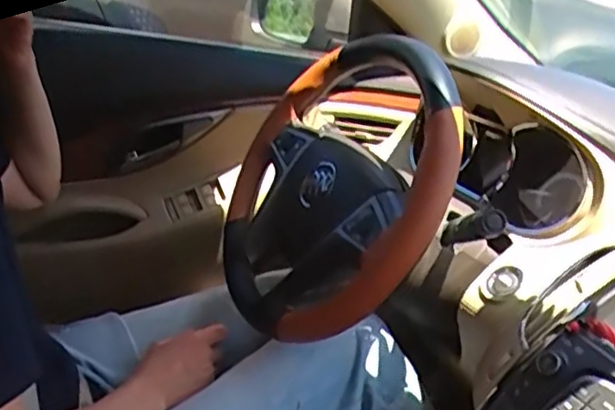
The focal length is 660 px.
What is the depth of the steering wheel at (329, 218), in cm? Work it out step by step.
Endpoints: (417, 40), (270, 336)
Physical size ≈ 38.7 cm
Size in the image = √((417 - 270)² + (336 - 40)²) = 330 px
Depth = focal length · physical size / size in the image = 660 · 38.7 / 330 = 77.4 cm
